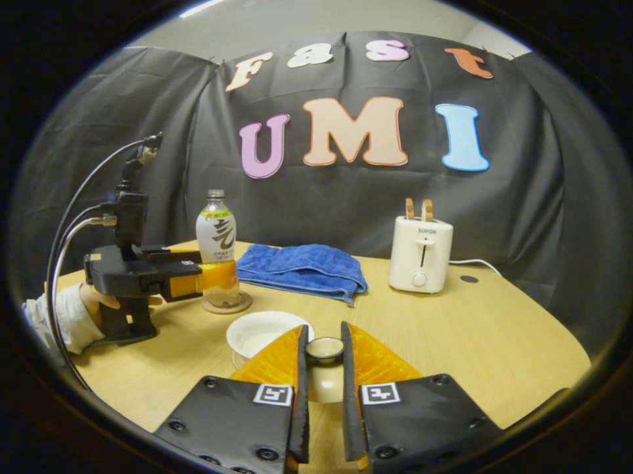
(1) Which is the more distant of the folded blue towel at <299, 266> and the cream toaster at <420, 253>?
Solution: The folded blue towel
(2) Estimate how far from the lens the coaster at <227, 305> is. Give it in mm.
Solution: 317 mm
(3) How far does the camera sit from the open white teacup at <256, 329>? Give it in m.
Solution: 0.198 m
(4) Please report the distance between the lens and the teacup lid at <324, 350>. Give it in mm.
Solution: 109 mm
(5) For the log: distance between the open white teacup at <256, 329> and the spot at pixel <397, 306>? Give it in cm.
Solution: 26.8 cm
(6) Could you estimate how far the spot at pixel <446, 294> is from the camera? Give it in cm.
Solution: 38.7 cm
